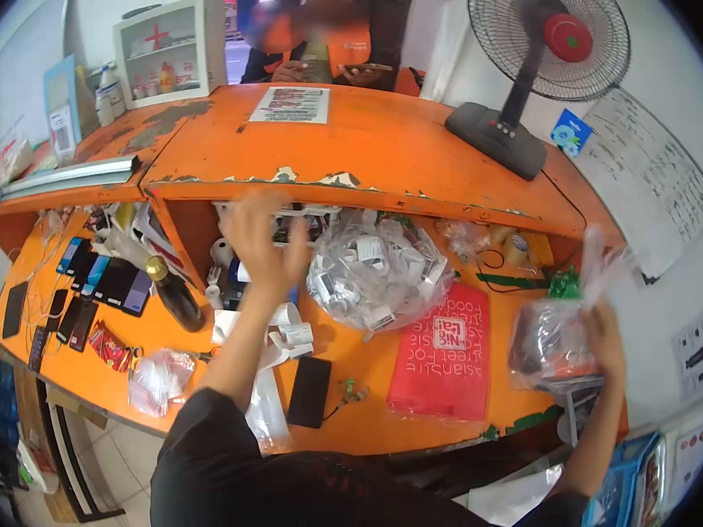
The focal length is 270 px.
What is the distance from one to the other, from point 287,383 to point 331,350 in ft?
0.43

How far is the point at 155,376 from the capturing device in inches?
18.14

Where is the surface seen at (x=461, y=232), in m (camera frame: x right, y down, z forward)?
(0.351, -0.097, 0.810)

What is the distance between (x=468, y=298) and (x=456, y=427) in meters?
0.37

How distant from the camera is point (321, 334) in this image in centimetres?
64.8

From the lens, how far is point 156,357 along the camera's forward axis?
48.8 centimetres

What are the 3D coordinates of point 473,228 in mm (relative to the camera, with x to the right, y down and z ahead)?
(413, -117, 845)

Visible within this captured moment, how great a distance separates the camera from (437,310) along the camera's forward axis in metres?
0.66

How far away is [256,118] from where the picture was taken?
438 millimetres

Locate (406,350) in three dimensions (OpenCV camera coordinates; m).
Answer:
(0.131, 0.203, 0.603)

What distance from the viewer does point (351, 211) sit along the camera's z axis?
2.133 ft

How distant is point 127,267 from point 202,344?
1.110 feet

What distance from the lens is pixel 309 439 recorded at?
1.529 feet

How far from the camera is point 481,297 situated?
2.416 feet

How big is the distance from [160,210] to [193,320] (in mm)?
271

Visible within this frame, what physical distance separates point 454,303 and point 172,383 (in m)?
0.72

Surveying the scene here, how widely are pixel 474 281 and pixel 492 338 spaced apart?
0.649 ft

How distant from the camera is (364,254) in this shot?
579 mm
